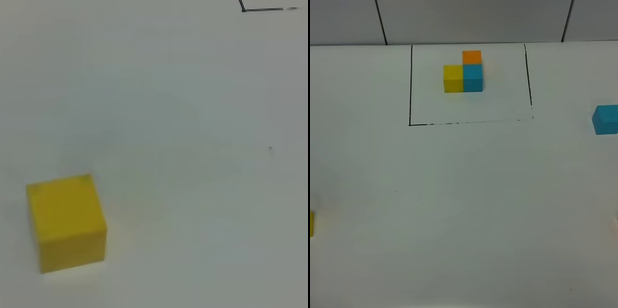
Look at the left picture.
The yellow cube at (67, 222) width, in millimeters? 41
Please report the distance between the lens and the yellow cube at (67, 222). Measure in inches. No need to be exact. 11
